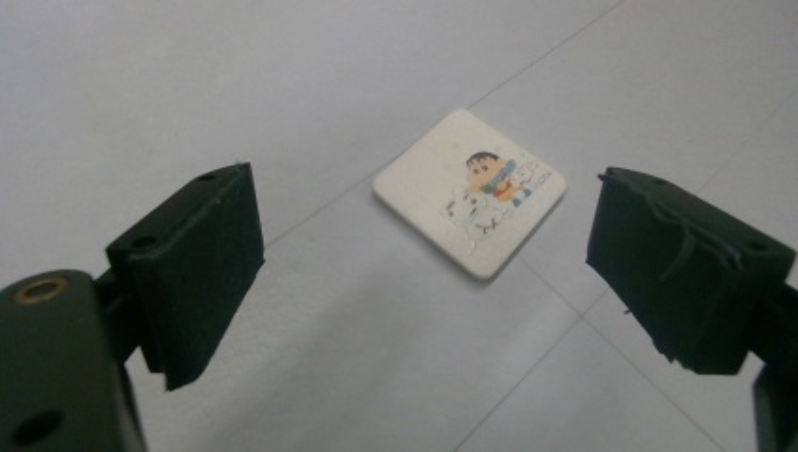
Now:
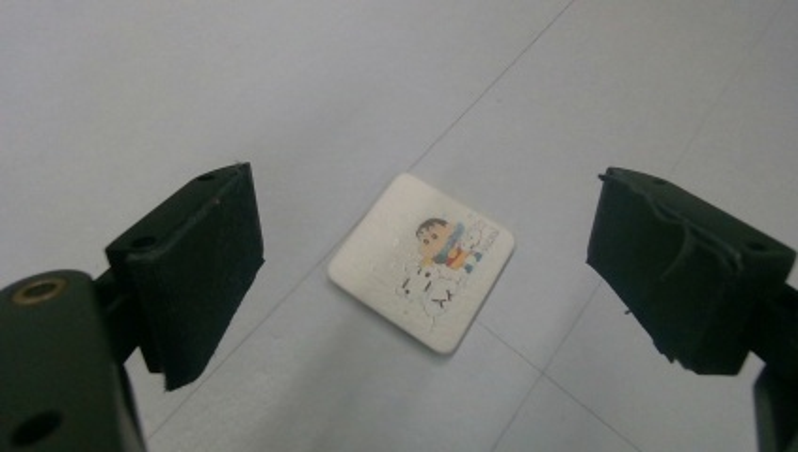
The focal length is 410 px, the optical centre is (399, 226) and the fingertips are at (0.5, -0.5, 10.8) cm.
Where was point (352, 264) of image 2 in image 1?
[398, 182]
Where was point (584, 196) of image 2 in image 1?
[640, 157]
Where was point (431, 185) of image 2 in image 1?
[487, 123]
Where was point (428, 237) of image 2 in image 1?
[478, 168]
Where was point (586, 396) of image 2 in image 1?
[626, 346]
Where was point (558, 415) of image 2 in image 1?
[594, 359]
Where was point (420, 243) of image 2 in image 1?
[470, 172]
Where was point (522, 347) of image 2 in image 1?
[562, 288]
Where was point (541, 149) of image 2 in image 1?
[602, 109]
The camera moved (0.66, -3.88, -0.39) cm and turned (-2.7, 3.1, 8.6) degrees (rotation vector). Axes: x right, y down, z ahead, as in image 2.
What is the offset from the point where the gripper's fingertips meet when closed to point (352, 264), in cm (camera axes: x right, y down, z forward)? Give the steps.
Match in image 1: (398, 182)
Lens distortion: small
With the camera's turn undone = (398, 182) rotated by (2.7, -3.1, -8.6) degrees = (368, 165)
Parallax in y = 165 − 264 = -99 px
Pixels from centre = 165 − 226 = -61 px
Depth = (focal length × move down − pixels from centre × move ahead) / parallax = (410 × (-3.88) − (-61) × (-0.39)) / (-99) = (-1590.8 − 23.79) / (-99) = -1614.59 / (-99) = 16.3 cm
Right of the camera = (x − centre x) × depth / focal length = (352 − 399) × 16.3 / 410 = -1.9 cm
Down from the camera = (y − centre y) × depth / focal length = (264 − 226) × 16.3 / 410 = 1.5 cm
Offset = (right, down, depth) − fingertips = (-1.9, 1.5, 16.3) − (0.5, -0.5, 10.8) = (-2.4, 2.0, 5.5) cm
Between the fingers? no
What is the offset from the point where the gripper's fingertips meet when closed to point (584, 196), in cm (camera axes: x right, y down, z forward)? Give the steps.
Match in image 1: (640, 157)
Lens distortion: small
With the camera's turn undone = (640, 157) rotated by (2.7, -3.1, -8.6) degrees = (599, 106)
Parallax in y = 106 − 196 = -90 px
Pixels from centre = 106 − 226 = -120 px
Depth = (focal length × move down − pixels from centre × move ahead) / parallax = (410 × (-3.88) − (-120) × (-0.39)) / (-90) = (-1590.8 − 46.8) / (-90) = -1637.6 / (-90) = 18.2 cm
Right of the camera = (x − centre x) × depth / focal length = (584 − 399) × 18.2 / 410 = 8.2 cm
Down from the camera = (y − centre y) × depth / focal length = (196 − 226) × 18.2 / 410 = -1.3 cm
Offset = (right, down, depth) − fingertips = (8.2, -1.3, 18.2) − (0.5, -0.5, 10.8) = (7.7, -0.8, 7.4) cm
Between the fingers? no
